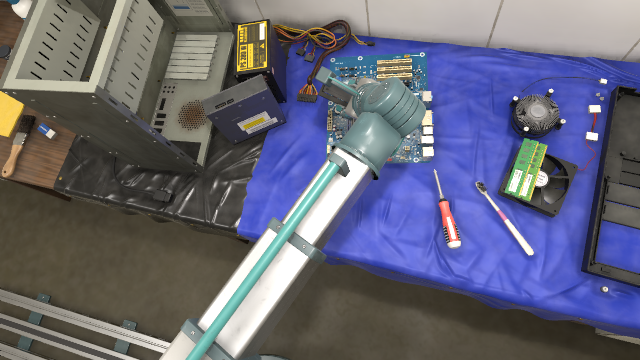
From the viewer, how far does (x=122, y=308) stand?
1755 mm

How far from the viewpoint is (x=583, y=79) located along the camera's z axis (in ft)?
3.124

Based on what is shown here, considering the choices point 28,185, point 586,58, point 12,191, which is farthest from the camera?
point 12,191

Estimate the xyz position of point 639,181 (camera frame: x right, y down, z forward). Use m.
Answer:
(0.660, 0.003, 0.860)

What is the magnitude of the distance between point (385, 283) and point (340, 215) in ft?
3.589

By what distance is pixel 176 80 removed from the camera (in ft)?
3.776

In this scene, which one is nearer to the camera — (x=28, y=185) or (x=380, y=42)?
(x=380, y=42)

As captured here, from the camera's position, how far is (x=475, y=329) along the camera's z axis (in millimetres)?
1497

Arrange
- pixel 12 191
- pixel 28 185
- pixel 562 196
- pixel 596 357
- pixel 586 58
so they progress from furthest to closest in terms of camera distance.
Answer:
pixel 12 191, pixel 28 185, pixel 596 357, pixel 586 58, pixel 562 196

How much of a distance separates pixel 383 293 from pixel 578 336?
0.675m

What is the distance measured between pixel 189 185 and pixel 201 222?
0.102 meters

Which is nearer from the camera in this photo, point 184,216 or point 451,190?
point 451,190

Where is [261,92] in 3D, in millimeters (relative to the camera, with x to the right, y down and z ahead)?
(-127, -189, 901)

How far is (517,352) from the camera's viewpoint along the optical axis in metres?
1.452

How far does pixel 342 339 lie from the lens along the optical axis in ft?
5.136

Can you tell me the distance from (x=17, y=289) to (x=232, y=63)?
156.4 centimetres

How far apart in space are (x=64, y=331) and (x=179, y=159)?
4.285 ft

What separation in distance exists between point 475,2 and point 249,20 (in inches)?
23.38

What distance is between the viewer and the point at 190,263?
176.5 cm

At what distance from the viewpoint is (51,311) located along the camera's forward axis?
1.770 meters

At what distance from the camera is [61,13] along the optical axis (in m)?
0.797

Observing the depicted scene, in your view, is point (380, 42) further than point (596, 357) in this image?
No

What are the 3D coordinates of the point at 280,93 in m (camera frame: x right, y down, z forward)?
(-0.097, -0.213, 1.026)
